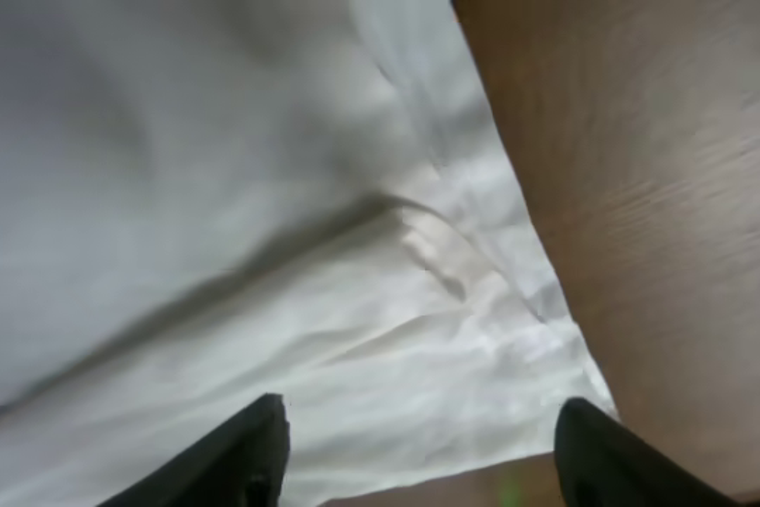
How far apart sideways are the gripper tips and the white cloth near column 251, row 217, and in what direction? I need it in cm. 6 left
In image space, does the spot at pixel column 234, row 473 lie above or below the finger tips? below
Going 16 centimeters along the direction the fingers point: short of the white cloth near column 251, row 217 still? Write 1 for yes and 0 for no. 0
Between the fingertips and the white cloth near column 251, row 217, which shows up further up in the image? the white cloth near column 251, row 217
